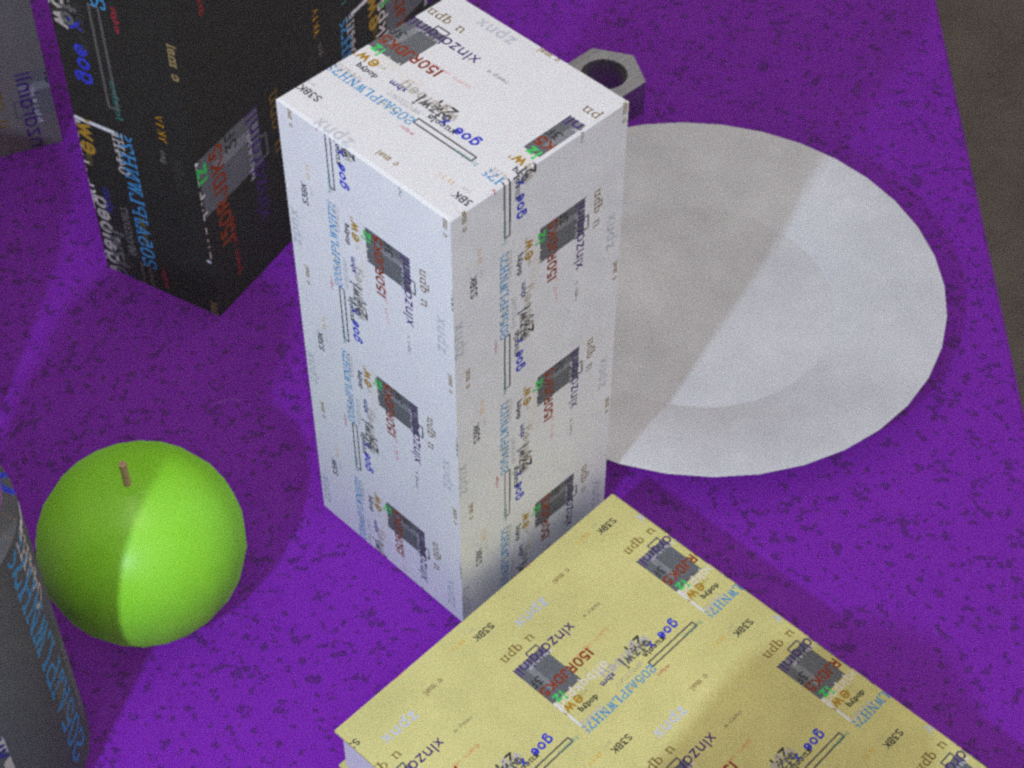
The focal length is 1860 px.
Along the camera's viewing axis, the plate at (761,304) is seventy-three centimetres out.
Seen from the camera, the box at (457,292) lies at a depth of fifty-two centimetres.
Between the box at (457,292) and the point at (632,167), the distance is twenty-seven centimetres.
In the depth comparison of the point at (183,438) and the point at (45,648), the closer one is the point at (45,648).
In this image, the depth of the point at (299,147) is roughly fifty-three centimetres.
